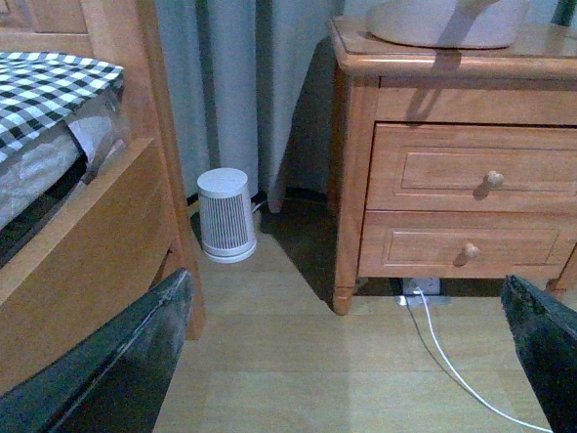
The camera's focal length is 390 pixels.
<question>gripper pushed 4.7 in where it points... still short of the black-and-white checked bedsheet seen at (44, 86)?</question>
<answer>yes</answer>
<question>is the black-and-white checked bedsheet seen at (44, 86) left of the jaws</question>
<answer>yes</answer>
